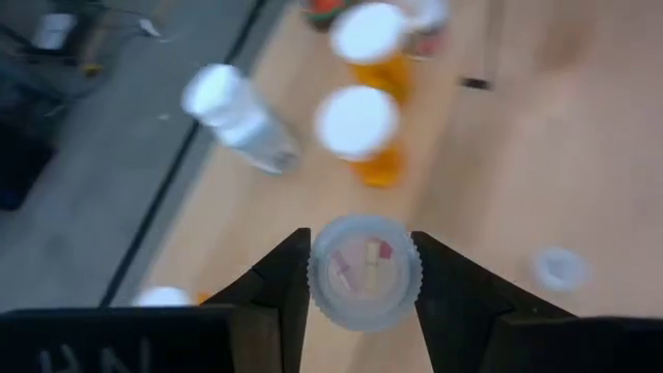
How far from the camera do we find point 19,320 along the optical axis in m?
0.035

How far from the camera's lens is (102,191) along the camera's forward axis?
1460 mm

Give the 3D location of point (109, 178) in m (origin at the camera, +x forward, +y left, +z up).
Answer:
(1.474, 0.997, 0.051)

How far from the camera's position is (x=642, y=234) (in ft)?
1.000

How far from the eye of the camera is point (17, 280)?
4.671ft

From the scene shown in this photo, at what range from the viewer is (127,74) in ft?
5.667

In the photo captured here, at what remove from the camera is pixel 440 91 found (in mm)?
256

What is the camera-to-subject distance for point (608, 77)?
0.358 m

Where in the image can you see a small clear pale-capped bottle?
(366,270)

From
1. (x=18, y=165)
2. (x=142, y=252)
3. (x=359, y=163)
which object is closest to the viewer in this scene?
(x=359, y=163)

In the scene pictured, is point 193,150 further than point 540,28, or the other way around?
point 193,150

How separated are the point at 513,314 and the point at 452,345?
0.067ft

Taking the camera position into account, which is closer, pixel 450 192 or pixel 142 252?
pixel 450 192

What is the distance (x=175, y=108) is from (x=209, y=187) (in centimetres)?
138.1

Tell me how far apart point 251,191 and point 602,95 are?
37.9cm

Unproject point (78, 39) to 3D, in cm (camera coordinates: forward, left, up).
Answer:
(178.9, 138.1, 81.1)

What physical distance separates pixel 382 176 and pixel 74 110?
2.147 meters

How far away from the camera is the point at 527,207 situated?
0.348m
